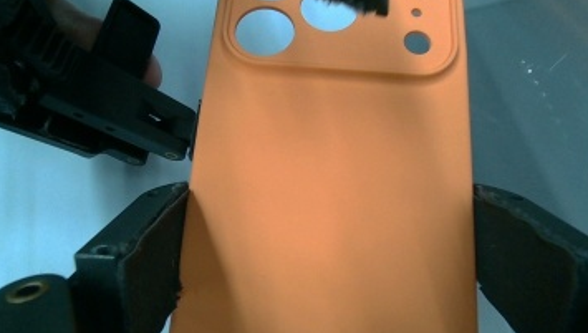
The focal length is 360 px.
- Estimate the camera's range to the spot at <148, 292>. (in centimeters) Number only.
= 6.5
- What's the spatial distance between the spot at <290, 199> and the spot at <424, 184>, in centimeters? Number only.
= 3.1
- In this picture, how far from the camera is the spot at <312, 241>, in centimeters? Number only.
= 8.0
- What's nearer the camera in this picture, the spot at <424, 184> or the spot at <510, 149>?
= spot at <424, 184>
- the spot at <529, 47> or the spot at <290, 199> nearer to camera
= spot at <290, 199>
